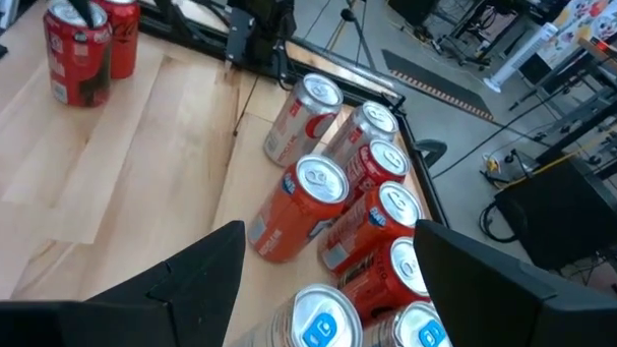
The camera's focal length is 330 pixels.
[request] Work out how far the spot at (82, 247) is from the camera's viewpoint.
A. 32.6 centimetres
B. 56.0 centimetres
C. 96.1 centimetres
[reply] A
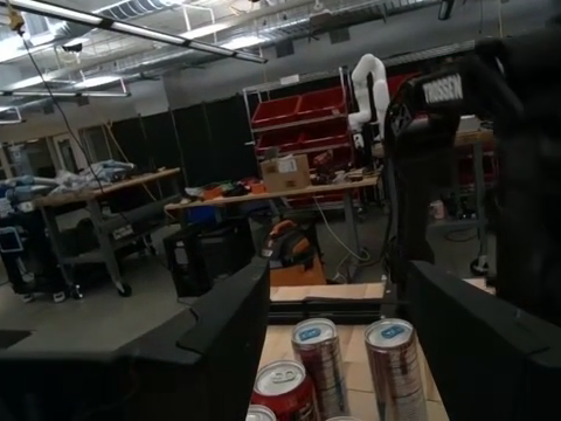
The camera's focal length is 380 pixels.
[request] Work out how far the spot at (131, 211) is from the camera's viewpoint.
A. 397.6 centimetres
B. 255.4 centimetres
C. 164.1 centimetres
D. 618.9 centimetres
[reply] A
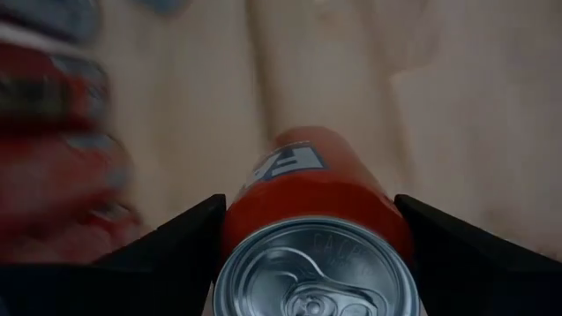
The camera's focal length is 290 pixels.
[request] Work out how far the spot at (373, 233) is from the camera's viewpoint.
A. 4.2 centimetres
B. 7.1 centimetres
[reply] B
